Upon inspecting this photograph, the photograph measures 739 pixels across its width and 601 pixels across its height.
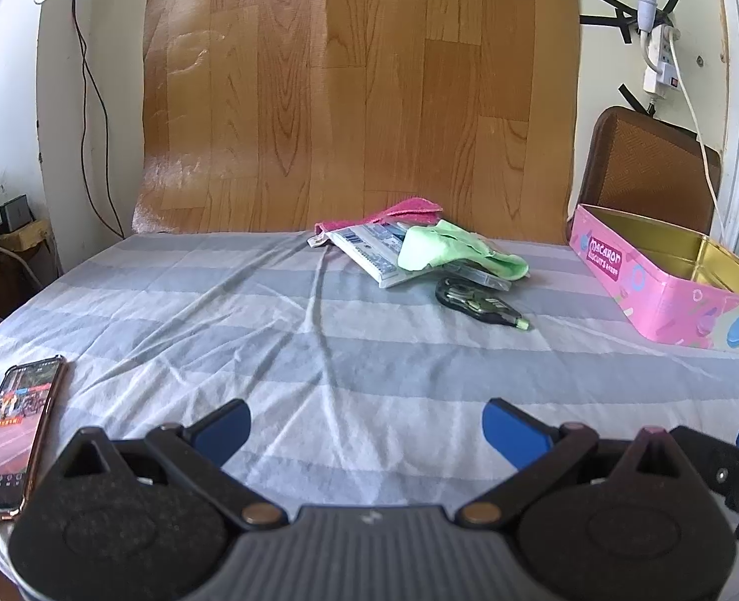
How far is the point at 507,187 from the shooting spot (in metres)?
0.564

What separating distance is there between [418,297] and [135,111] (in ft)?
1.986

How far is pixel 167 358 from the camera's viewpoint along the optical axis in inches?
9.95

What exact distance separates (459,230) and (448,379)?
0.197 metres

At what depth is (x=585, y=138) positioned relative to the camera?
505mm

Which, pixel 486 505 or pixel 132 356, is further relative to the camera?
pixel 132 356

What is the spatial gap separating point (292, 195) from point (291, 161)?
0.057 m

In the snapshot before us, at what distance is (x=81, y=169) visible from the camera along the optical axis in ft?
1.709

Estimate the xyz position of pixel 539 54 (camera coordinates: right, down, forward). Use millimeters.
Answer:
(264, -390, 444)

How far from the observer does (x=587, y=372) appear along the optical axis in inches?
9.91

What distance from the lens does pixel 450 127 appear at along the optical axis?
1.723 feet

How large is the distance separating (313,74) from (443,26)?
0.211 m

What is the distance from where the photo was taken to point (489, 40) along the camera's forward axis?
17.40 inches

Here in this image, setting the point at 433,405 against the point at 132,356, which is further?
the point at 132,356

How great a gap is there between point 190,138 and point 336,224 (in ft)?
1.046

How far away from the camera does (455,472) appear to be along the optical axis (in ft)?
0.597

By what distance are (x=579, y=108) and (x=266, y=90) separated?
20.00 inches

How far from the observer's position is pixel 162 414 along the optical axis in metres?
0.204

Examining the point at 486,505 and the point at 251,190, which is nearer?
the point at 486,505

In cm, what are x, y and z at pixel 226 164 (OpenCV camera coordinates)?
(-23.5, -22.7, 55.4)

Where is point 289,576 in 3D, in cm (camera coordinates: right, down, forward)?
(-1.2, 4.0, 4.3)

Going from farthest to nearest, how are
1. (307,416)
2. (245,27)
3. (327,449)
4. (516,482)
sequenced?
(245,27), (307,416), (327,449), (516,482)

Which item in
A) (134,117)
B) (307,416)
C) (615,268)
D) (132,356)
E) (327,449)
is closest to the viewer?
(327,449)
